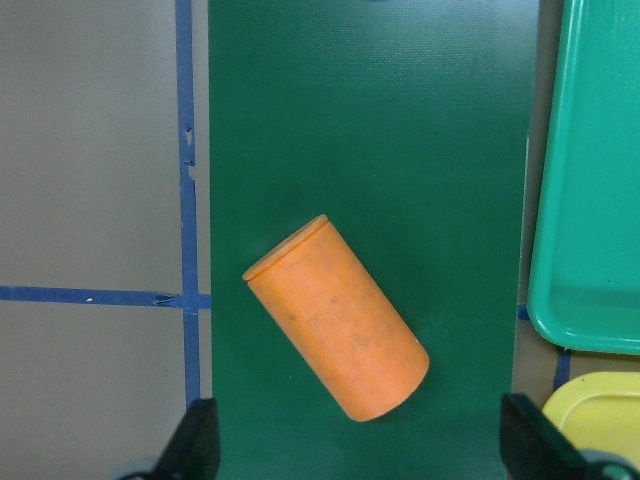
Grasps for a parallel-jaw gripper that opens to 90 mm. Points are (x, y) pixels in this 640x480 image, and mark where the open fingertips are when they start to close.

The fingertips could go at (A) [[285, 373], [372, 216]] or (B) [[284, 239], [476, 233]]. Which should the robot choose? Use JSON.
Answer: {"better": "A", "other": "finger_hits_object"}

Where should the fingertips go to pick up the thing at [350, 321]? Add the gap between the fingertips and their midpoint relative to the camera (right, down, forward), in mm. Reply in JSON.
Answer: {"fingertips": [[282, 352], [399, 272]], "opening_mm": 67, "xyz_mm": [8, 34, 215]}

